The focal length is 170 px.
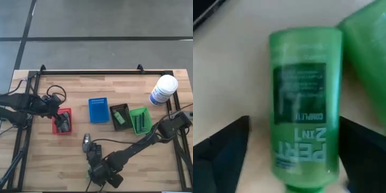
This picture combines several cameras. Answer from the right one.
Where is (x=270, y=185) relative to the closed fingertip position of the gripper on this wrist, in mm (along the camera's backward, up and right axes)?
(-4, -40, -16)

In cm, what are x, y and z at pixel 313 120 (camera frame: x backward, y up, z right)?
(-8.0, -1.1, 1.1)

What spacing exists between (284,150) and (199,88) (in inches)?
2.37

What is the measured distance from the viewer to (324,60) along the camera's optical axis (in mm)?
79

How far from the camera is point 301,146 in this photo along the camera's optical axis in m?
0.081

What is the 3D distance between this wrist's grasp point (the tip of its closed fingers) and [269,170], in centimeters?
3.4

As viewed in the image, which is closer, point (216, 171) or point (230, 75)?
point (216, 171)

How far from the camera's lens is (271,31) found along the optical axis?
102 mm

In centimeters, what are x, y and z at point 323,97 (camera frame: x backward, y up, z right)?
(-8.1, -0.1, 1.5)

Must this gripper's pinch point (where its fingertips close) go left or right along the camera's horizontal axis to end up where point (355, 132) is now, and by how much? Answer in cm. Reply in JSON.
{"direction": "right", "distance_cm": 2.7}

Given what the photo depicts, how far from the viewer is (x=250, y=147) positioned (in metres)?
0.109

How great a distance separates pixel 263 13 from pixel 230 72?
3.9 centimetres

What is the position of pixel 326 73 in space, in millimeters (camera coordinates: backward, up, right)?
(-80, 10, 17)

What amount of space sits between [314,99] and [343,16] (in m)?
0.059

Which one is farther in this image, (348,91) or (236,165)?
(348,91)

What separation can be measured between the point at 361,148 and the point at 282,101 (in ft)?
0.133

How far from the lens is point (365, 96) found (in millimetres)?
116

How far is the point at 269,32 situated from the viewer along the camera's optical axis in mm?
102

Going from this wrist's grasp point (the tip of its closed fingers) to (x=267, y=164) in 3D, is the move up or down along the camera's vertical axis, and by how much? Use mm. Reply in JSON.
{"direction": "down", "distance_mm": 25}

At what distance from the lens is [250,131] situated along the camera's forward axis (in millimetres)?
108

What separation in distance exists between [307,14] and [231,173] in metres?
0.095

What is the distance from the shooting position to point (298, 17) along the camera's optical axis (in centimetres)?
10.3

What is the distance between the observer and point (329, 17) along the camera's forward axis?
106 millimetres

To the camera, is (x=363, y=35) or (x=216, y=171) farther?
(x=363, y=35)

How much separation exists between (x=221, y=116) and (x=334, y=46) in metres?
0.073
